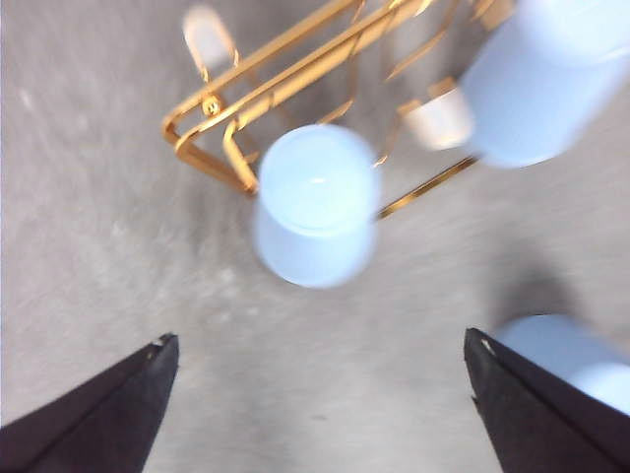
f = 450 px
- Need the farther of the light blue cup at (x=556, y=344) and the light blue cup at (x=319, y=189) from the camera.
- The light blue cup at (x=556, y=344)
